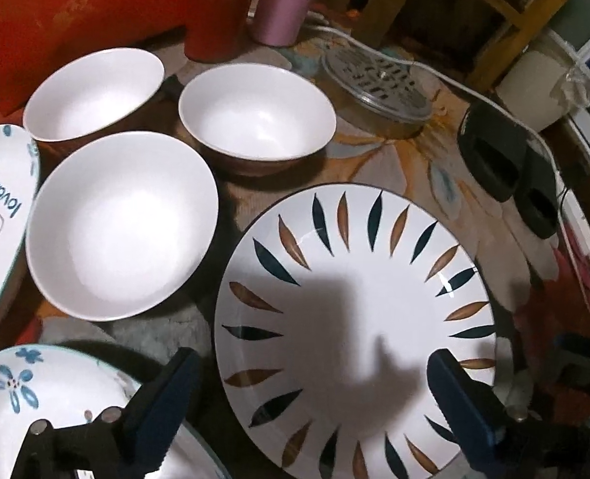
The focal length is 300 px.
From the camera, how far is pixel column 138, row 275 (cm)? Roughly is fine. Pixel column 138, row 275 sits about 16 cm away.
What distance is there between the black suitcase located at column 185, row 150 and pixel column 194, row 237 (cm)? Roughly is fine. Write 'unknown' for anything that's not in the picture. unknown
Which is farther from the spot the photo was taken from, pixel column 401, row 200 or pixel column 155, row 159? Pixel column 401, row 200 is the more distant one.
